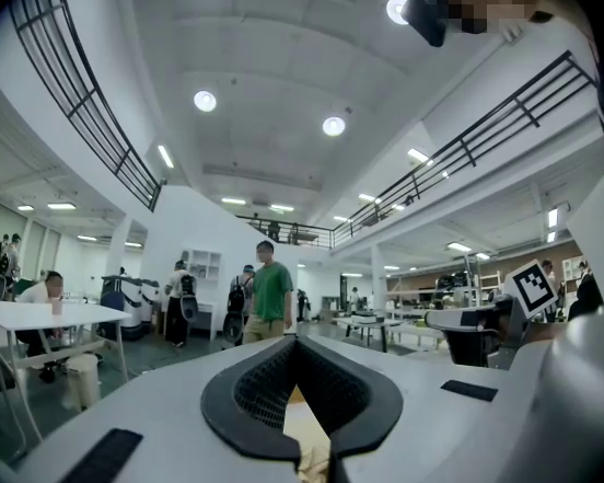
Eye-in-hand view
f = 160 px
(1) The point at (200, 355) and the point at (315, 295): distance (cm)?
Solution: They're about 503.9 cm apart.
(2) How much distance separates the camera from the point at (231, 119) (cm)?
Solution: I'd estimate 438.3 cm.
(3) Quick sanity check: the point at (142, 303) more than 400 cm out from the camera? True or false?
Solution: false
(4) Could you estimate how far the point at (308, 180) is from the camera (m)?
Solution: 7.182 m.
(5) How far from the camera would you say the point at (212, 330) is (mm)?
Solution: Estimated at 2759 mm.
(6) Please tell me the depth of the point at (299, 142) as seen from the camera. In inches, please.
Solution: The camera is 211.3 in from the point at (299, 142).
